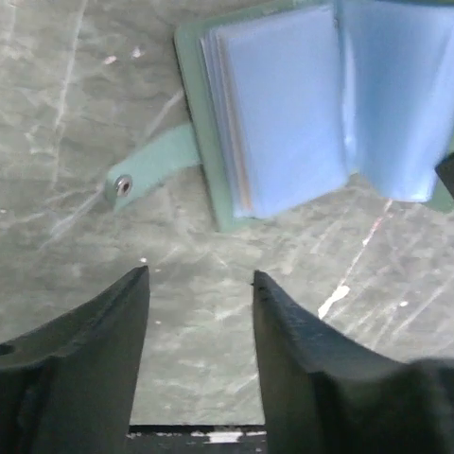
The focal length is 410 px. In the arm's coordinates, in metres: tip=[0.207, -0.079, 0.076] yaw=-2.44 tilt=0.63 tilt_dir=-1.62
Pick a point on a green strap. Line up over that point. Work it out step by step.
Green strap: at (166, 155)
Spot straight below the gripper: (145, 212)
Offset right in the picture ≈ 0.013 m
Offset up in the picture ≈ 0.028 m
Picture right, in the arm's axes = (cos(yaw), sin(yaw)) = (cos(-2.44), sin(-2.44)) = (-0.764, -0.645)
Picture up, in the arm's axes = (-sin(yaw), cos(yaw)) = (0.645, -0.764)
Move = offset right × picture right + offset up × picture up = 0.013 × (-0.764, -0.645) + 0.028 × (0.645, -0.764) = (0.008, -0.030) m
Goal = tip + move = (0.207, -0.079) + (0.008, -0.030) = (0.215, -0.109) m
Length of the move = √(0.008² + (-0.030)²) = 0.031 m
Lined up before the move (within 0.02 m)? 0.031 ≥ 0.02, so no
